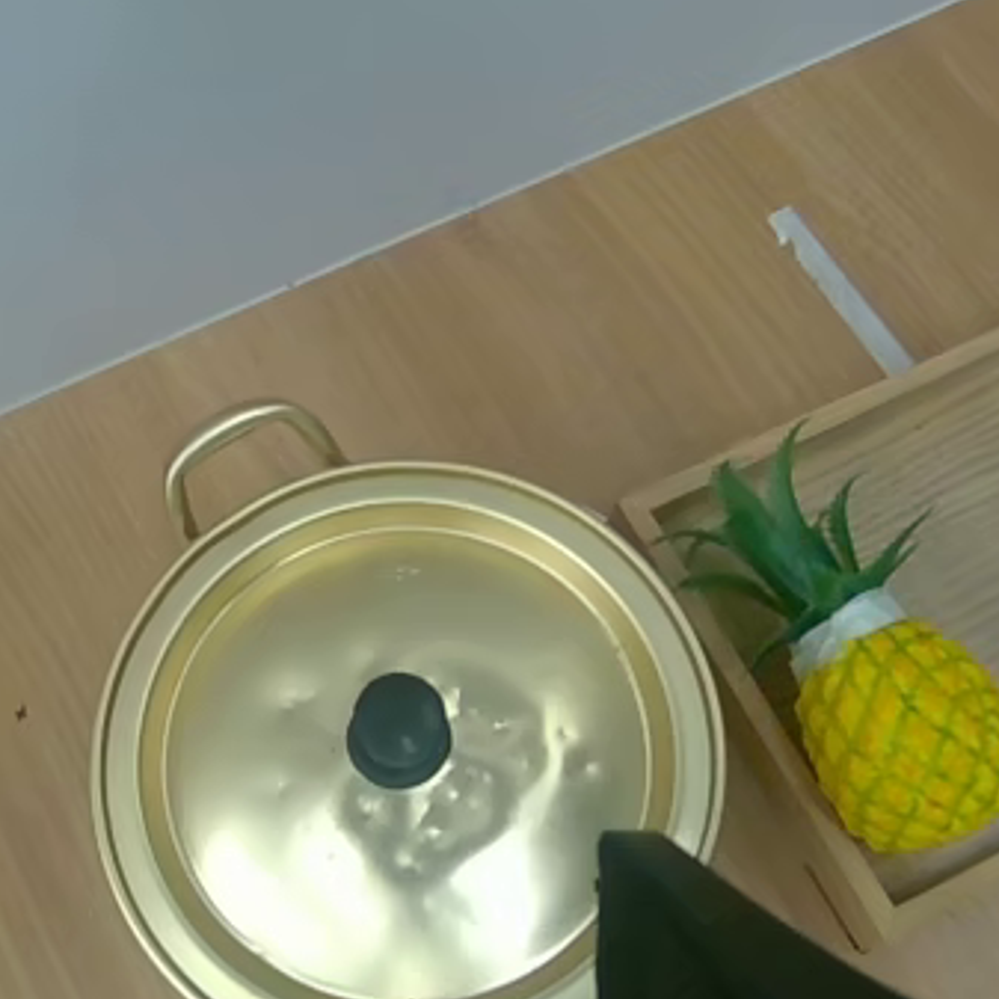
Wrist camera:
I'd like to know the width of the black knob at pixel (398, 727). 0.026m
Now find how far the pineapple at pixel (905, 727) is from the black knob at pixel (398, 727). 0.142m
